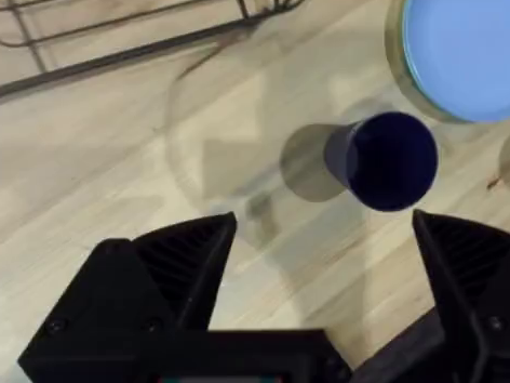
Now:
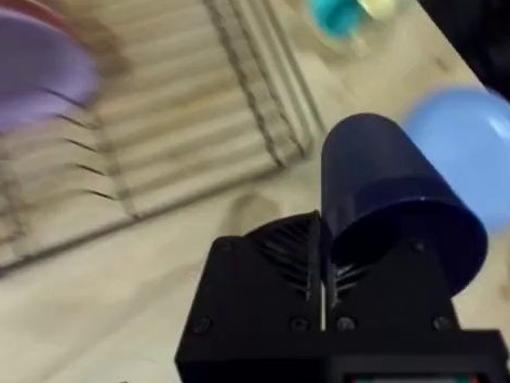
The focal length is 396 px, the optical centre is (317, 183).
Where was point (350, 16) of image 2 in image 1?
out of view
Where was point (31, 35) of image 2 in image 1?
out of view
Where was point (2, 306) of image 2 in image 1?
out of view
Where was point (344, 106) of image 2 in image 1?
out of view
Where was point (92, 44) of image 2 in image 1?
out of view
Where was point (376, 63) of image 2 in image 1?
out of view
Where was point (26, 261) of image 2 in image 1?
out of view
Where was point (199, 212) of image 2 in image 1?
[140, 73]
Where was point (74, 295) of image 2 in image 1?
out of view
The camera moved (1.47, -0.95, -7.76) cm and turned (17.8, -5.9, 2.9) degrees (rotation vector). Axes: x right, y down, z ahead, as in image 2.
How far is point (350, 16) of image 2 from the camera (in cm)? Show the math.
In image 1: out of view, so can't triangulate
Depth: about 48.4 cm
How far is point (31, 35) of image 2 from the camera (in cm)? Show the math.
In image 1: out of view, so can't triangulate
Depth: about 34.2 cm
